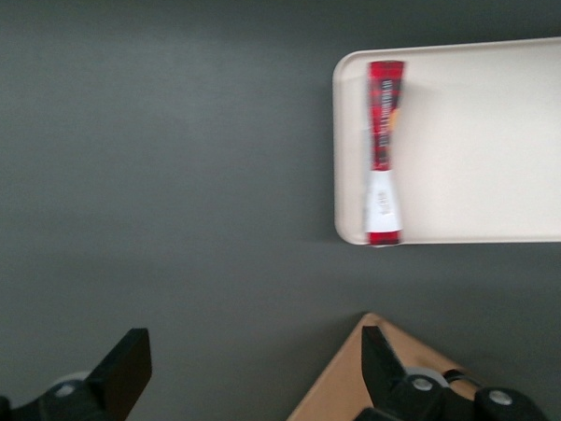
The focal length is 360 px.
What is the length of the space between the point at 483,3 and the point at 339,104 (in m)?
0.21

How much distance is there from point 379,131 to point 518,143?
0.22 metres

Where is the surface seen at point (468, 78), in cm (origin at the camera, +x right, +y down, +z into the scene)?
(24.7, -17.3, 47.6)

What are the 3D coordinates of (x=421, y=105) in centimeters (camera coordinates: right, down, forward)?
(19.0, -14.1, 48.9)

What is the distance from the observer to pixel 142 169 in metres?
0.55

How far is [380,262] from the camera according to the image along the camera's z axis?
53.6cm

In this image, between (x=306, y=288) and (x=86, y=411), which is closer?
(x=86, y=411)

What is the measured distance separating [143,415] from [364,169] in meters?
0.57

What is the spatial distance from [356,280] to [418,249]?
102mm

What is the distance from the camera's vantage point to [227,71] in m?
0.51

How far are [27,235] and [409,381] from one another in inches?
26.28

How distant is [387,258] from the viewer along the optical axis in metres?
0.53

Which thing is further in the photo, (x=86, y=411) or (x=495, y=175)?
(x=495, y=175)

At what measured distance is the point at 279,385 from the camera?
59.3 cm

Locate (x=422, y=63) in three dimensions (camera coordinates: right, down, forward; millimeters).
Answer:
(188, -195, 479)

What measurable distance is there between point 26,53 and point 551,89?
73.5 cm

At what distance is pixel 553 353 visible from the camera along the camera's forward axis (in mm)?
529

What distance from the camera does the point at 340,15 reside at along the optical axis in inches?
19.00

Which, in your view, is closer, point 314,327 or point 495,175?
point 495,175

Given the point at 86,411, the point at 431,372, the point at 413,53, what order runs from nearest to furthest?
the point at 86,411, the point at 431,372, the point at 413,53

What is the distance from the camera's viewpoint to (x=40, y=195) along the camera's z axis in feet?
1.90

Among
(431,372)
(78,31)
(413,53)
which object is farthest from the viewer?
(78,31)

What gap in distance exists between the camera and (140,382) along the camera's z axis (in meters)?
0.14
